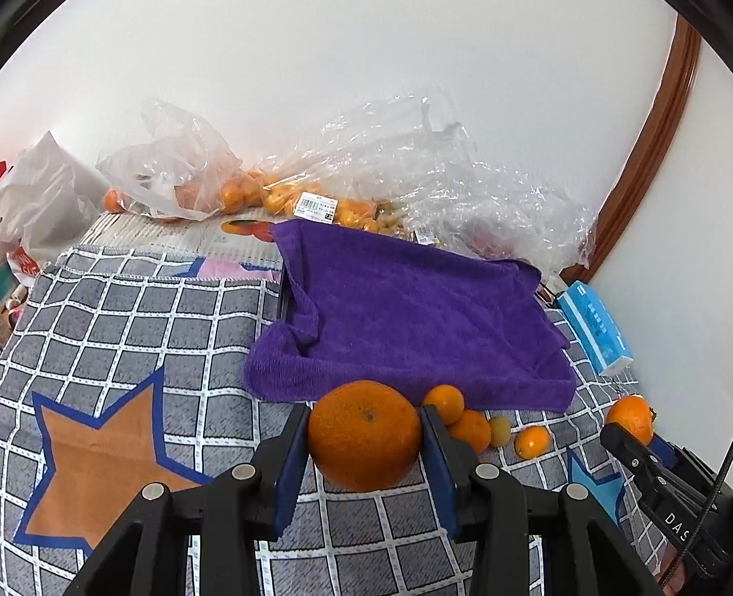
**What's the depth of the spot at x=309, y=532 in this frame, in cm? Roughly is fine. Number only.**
15

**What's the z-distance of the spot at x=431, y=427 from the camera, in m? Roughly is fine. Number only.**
0.09

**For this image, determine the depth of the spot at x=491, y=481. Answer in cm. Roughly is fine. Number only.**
6

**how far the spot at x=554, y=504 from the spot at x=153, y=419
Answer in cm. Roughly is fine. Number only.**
23

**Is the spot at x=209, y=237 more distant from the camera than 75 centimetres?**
no

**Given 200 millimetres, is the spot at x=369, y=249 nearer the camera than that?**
no

